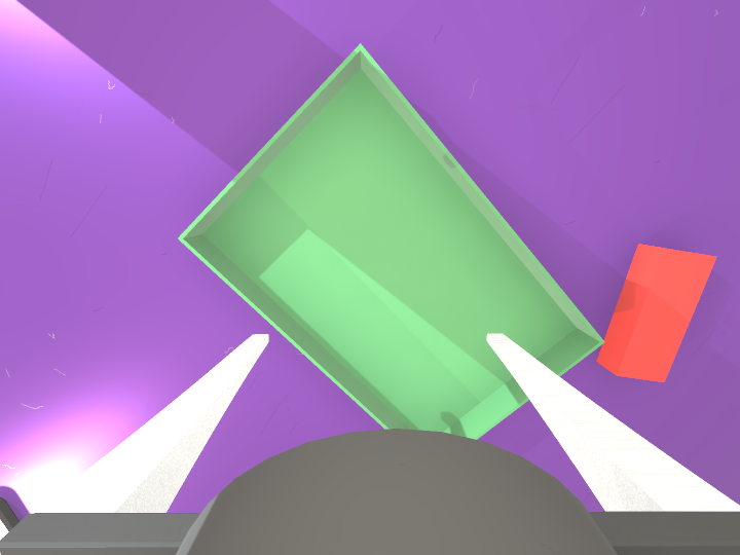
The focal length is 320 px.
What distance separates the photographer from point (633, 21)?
0.189 metres

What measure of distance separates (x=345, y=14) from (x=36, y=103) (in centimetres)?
19.1

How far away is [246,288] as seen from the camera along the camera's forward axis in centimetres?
20.4

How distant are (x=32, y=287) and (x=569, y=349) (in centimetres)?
36.7

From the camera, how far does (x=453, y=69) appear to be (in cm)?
19.3

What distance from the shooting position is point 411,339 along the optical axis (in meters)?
0.231

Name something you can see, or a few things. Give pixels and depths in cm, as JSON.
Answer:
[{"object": "tray", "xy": [386, 261], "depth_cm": 21.7}, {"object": "block", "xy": [654, 311], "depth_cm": 21.1}]

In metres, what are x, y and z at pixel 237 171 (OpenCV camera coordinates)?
(-0.083, -0.067, 0.205)

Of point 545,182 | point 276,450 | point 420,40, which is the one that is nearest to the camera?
point 420,40

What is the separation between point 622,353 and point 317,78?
0.266 meters

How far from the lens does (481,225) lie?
21.3 centimetres

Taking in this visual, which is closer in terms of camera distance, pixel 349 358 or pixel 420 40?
pixel 420 40

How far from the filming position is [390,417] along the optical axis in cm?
23.5

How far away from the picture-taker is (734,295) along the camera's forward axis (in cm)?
23.1

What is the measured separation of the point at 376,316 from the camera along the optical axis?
0.742 ft

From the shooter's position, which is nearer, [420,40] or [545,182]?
[420,40]

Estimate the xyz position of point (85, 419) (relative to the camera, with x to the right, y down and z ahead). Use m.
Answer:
(-0.214, 0.107, 0.245)

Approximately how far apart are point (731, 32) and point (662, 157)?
75mm
